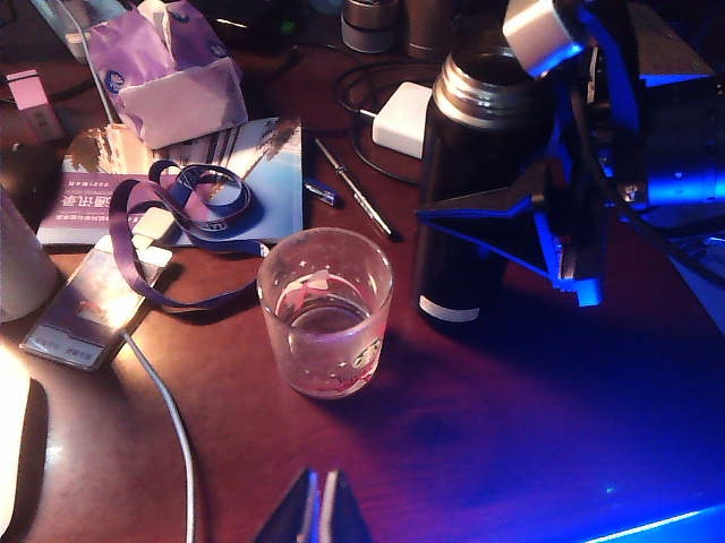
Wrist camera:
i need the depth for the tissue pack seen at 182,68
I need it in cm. around 42.7 centimetres
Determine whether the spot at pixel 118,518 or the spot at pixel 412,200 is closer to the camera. the spot at pixel 118,518
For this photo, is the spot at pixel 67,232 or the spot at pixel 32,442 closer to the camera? the spot at pixel 32,442
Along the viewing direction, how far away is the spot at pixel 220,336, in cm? around 36.9 centimetres
